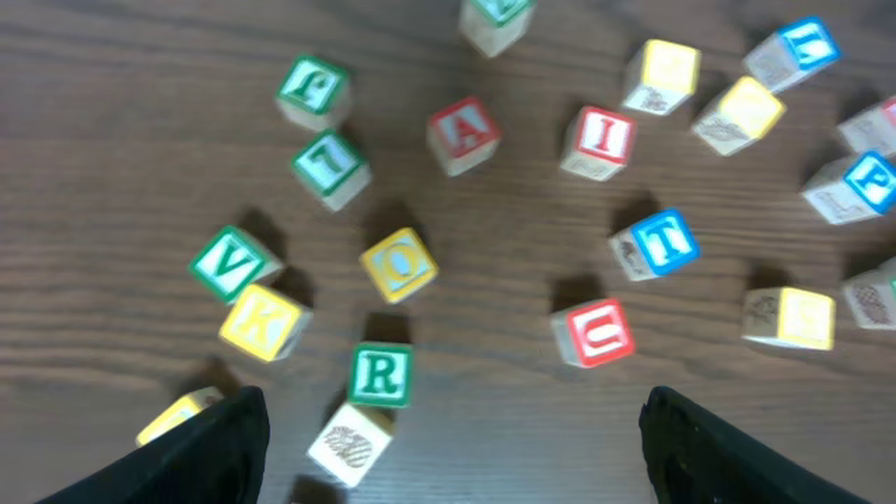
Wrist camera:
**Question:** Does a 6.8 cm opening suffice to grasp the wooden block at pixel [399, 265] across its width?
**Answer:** Yep.

